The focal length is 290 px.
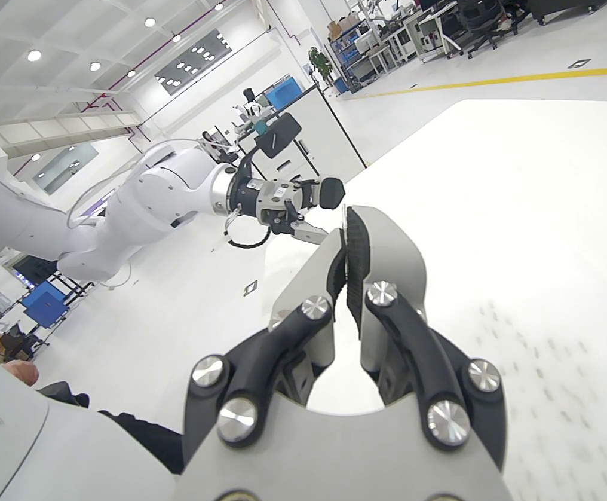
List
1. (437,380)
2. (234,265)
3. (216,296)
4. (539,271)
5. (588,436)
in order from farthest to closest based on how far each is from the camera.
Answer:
(234,265) → (216,296) → (539,271) → (588,436) → (437,380)

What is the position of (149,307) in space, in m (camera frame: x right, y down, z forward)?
(-1.797, 0.665, 3.567)

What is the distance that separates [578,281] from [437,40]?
5067 millimetres

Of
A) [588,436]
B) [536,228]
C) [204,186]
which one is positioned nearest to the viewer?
[588,436]

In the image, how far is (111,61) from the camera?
15.839ft

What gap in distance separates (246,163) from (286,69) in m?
6.059

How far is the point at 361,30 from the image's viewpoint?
4.635 meters

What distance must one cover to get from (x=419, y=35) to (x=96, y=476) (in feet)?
17.764

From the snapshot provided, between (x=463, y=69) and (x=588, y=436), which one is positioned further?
(x=463, y=69)

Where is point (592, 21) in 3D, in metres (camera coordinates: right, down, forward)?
(2.594, -2.047, 1.953)

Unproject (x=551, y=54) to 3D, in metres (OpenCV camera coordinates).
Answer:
(2.121, -1.669, 2.000)

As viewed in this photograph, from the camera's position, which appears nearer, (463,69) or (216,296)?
(216,296)

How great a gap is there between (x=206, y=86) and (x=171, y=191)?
19.960 ft

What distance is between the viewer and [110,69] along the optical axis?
5.212 metres

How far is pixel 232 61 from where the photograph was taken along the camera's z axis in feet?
17.319

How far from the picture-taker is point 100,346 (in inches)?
139.53

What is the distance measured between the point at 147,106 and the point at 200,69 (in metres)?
1.276

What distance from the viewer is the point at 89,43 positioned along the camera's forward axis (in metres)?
4.163

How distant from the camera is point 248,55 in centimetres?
526.8

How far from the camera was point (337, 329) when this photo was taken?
0.348 m

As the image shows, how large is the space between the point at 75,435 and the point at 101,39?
5961 mm

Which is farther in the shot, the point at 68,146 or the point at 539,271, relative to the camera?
the point at 68,146

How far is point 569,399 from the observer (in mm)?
159
